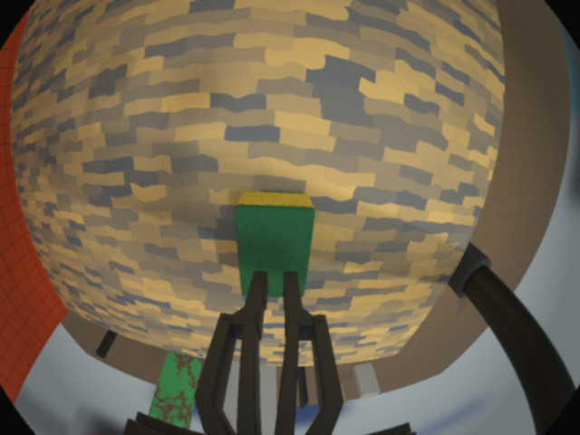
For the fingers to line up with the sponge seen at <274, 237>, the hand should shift 0.2 cm to the left.
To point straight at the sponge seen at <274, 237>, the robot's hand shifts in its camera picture up.
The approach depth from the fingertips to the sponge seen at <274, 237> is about 2.6 cm.
